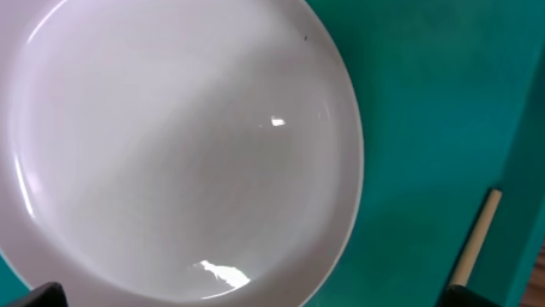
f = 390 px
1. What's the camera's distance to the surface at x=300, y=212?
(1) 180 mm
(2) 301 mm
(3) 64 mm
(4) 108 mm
(1) 180 mm
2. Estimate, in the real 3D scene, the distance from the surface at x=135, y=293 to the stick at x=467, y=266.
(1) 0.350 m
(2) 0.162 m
(2) 0.162 m
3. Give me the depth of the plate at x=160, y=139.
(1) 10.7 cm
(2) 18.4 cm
(2) 18.4 cm
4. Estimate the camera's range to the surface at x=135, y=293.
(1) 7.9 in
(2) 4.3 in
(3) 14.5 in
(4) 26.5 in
(1) 7.9 in
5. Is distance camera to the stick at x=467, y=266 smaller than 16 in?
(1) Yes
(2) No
(1) Yes
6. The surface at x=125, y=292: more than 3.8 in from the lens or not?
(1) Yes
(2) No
(1) Yes
